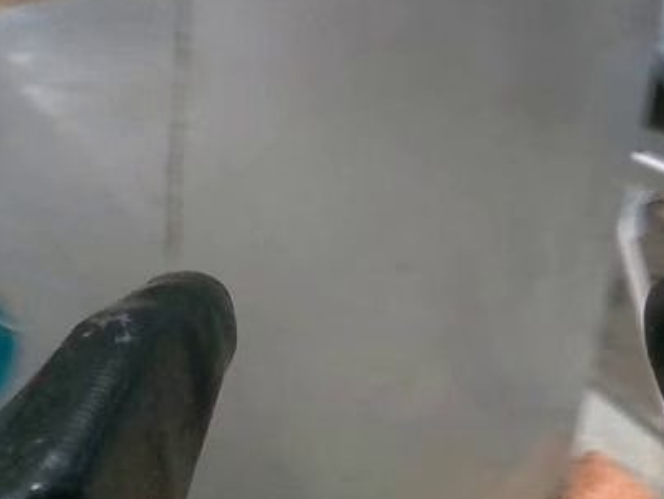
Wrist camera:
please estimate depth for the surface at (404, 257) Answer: ~11.7 in
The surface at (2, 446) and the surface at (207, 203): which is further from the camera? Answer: The surface at (207, 203)
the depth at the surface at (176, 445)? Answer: ~3.2 in
